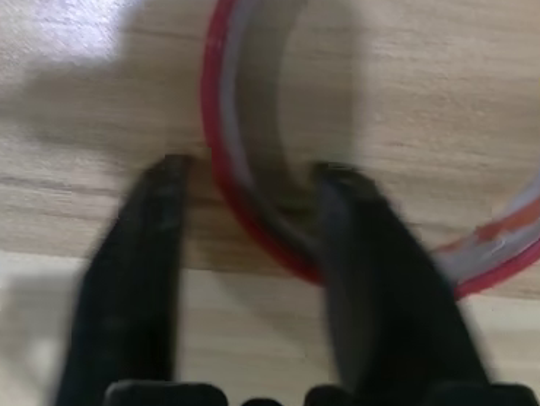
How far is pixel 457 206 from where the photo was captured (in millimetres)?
138

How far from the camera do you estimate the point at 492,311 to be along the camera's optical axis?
146 millimetres

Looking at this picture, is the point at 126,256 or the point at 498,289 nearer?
the point at 126,256

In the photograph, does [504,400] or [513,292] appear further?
[513,292]

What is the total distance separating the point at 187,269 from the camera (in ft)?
0.429

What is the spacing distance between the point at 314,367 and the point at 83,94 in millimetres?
81

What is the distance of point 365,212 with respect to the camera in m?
0.104

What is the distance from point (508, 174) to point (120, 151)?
0.088 metres

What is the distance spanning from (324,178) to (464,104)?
39 mm

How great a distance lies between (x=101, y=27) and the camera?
115 mm

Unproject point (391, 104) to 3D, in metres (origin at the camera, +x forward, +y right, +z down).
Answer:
(0.130, 0.027, -0.022)

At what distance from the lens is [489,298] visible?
0.145m

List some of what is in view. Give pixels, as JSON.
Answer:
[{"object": "thin red tape ring", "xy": [418, 66]}]

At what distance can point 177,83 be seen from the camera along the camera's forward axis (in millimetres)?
121

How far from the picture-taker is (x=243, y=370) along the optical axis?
0.138 metres

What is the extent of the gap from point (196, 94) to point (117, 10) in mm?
24

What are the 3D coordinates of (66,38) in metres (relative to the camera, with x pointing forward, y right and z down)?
(0.115, -0.042, -0.034)

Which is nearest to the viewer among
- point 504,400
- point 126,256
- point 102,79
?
point 504,400
